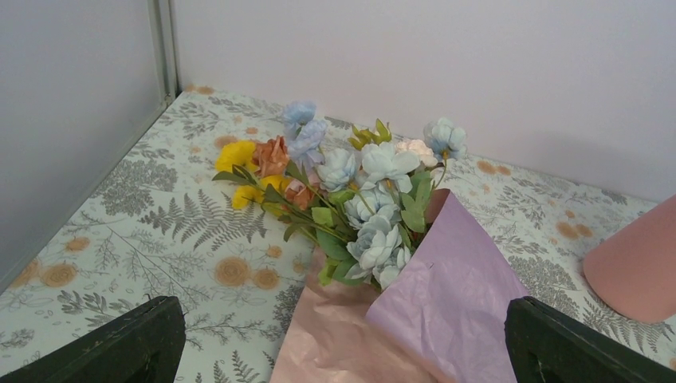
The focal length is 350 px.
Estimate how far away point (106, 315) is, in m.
0.342
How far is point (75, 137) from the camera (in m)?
0.431
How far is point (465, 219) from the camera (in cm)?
43.8
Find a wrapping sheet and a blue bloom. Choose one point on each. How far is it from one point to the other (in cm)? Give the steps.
Wrapping sheet: at (440, 310), depth ≈ 35.8 cm
Blue bloom: at (336, 171), depth ≈ 38.6 cm
Difference in the image plane ≈ 18.2 cm
Depth difference = 38.6 − 35.8 = 2.8 cm
Straight-line distance = √(difference in the image plane² + depth difference²) = √(18.2² + 2.8²) = 18.4 cm
